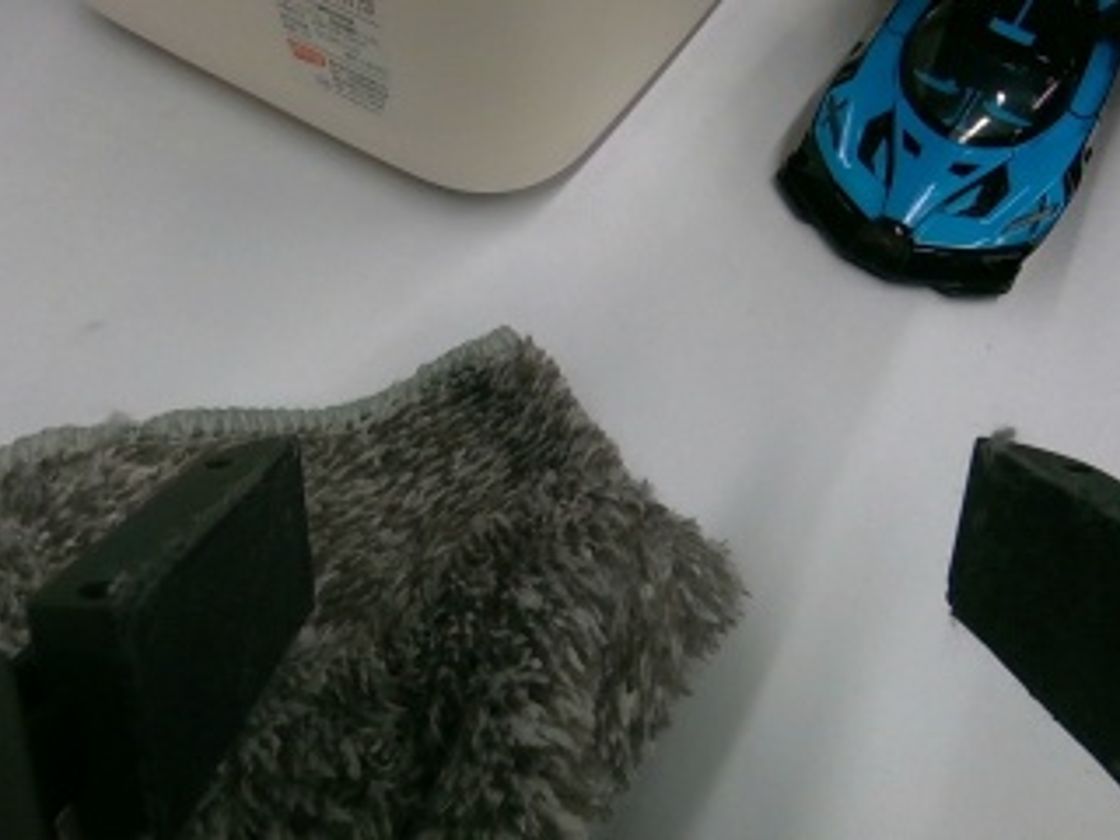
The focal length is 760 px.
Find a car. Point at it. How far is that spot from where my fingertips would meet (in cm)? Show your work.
Where the fingertips would meet: at (632, 463), depth ≈ 11.2 cm
Car: at (932, 169), depth ≈ 19.0 cm
Ahead = object depth - fingertip depth = 19.0 - 11.2 = 7.8 cm
Right of the fingertips ≈ 8.3 cm
Down from the fingertips ≈ -6.9 cm
Distance = √(ahead² + right² + down²) = √(7.8² + 8.3² + (-6.9)²) = 13.3 cm
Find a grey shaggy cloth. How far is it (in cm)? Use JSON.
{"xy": [530, 596], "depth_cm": 10.0}
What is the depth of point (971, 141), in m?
0.192
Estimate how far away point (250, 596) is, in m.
0.077
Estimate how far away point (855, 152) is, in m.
0.193
